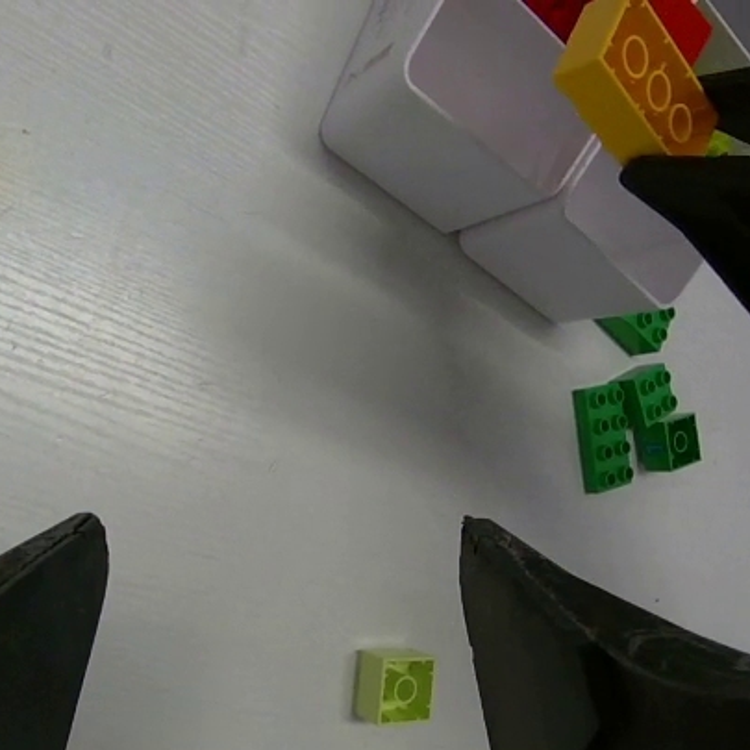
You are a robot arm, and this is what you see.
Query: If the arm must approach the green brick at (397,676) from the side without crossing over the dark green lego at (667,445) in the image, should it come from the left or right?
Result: left
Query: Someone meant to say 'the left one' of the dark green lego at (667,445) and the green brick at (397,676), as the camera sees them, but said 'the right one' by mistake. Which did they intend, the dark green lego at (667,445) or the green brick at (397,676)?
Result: the green brick
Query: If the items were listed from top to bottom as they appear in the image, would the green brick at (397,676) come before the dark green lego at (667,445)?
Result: no
